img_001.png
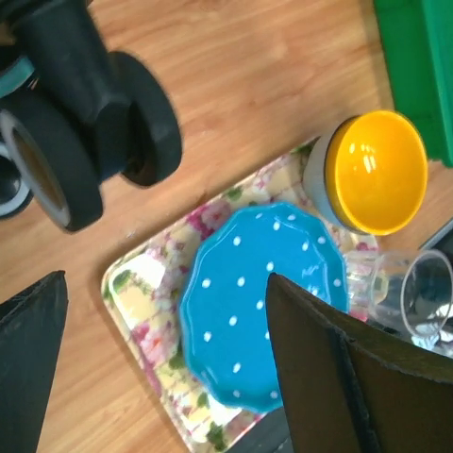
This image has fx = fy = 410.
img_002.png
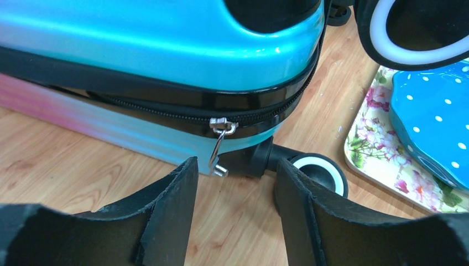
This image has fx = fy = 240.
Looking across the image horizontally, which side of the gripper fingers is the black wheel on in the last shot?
Right.
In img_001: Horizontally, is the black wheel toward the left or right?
Left.
